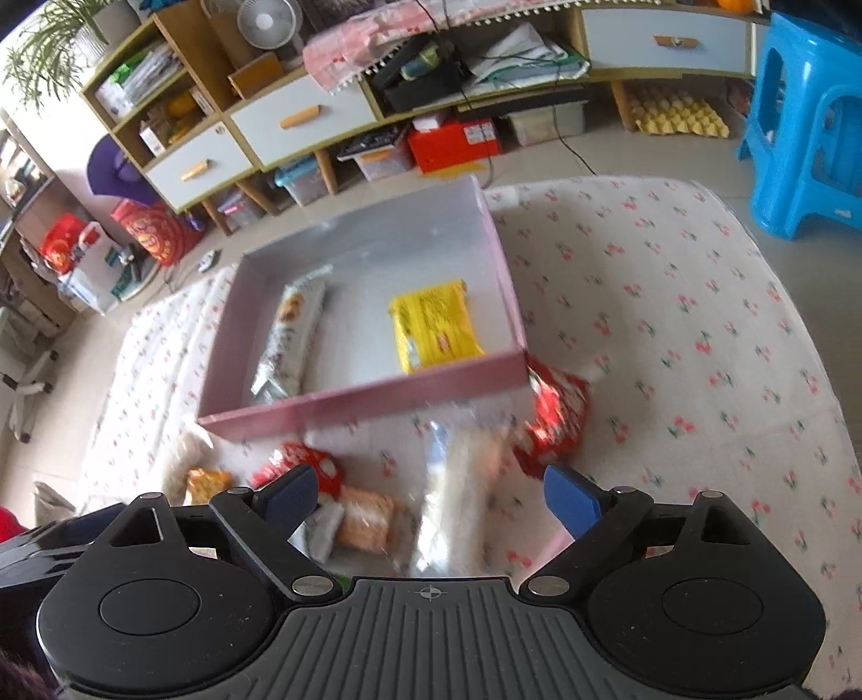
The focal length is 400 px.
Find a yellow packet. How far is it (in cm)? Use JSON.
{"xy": [433, 323], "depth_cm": 28.4}
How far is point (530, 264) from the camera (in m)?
0.318
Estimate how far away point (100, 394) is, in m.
1.146
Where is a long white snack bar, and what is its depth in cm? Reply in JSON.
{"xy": [294, 337], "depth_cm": 31.6}
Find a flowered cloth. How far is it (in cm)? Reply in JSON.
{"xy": [673, 323], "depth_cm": 25.1}
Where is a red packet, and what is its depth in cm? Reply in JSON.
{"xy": [554, 418], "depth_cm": 21.4}
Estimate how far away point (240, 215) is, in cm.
118.6
